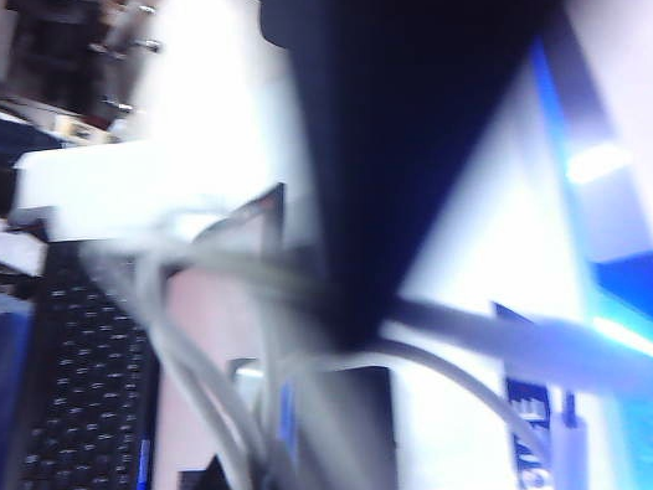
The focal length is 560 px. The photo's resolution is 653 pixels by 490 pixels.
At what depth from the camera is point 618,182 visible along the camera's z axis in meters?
0.295

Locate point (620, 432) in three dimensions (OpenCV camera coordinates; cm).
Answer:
(13.7, 8.7, 27.1)

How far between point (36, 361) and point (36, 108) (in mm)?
3417

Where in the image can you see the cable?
(224,401)

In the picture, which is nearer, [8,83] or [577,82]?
[577,82]

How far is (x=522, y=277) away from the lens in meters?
0.324

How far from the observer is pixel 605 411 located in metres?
0.277

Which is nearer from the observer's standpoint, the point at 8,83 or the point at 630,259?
the point at 630,259

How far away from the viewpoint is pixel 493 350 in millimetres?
324

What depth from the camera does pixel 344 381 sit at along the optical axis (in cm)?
37.9

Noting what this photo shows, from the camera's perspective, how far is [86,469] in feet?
1.828

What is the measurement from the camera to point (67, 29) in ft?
11.554

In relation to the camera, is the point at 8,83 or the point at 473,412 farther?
the point at 8,83

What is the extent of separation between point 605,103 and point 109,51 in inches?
154.23

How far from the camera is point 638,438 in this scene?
0.867ft

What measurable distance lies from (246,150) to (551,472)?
0.415 m

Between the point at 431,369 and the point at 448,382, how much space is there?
0.049 ft

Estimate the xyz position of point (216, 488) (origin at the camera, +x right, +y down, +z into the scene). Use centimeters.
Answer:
(-1.6, 3.5, 8.3)
